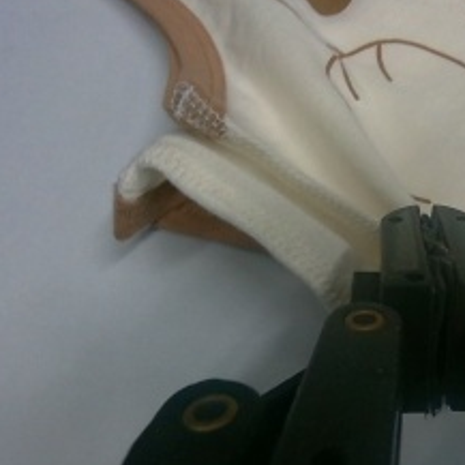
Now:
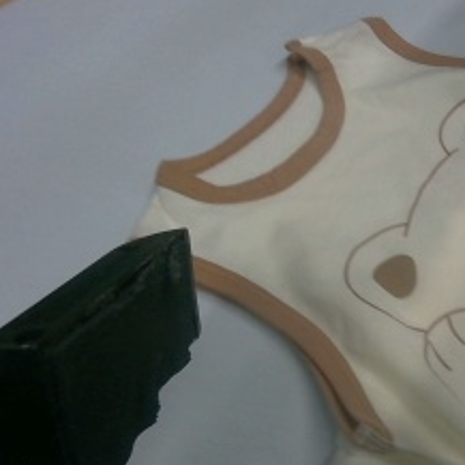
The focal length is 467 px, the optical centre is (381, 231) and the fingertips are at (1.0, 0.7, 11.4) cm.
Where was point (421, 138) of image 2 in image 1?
out of view
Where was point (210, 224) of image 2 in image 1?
out of view
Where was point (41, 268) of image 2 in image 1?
out of view
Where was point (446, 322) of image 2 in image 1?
[375, 50]
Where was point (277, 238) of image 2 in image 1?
out of view
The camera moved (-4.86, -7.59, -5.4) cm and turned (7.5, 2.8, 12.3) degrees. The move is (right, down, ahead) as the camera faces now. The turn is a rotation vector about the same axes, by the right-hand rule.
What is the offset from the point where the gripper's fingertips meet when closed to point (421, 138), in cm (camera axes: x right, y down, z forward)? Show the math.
In image 1: out of view, so can't triangulate
Depth by eye ≈ 26.6 cm
Right of the camera = (x - centre x) × depth / focal length = (421 - 381) × 26.6 / 467 = 2.3 cm
Down from the camera = (y - centre y) × depth / focal length = (138 - 231) × 26.6 / 467 = -5.3 cm
Offset = (right, down, depth) - fingertips = (2.3, -5.3, 26.6) - (1.0, 0.7, 11.4) = (1.3, -6.0, 15.2) cm
If I closed now, would that point be between the fingertips? no
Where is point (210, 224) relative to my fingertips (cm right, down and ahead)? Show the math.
In image 1: out of view, so can't triangulate
Depth by eye ≈ 23.1 cm
Right of the camera = (x - centre x) × depth / focal length = (210 - 381) × 23.1 / 467 = -8.5 cm
Down from the camera = (y - centre y) × depth / focal length = (224 - 231) × 23.1 / 467 = -0.3 cm
Offset = (right, down, depth) - fingertips = (-8.5, -0.3, 23.1) - (1.0, 0.7, 11.4) = (-9.5, -1.0, 11.7) cm
If I closed now, would that point be between the fingertips? no
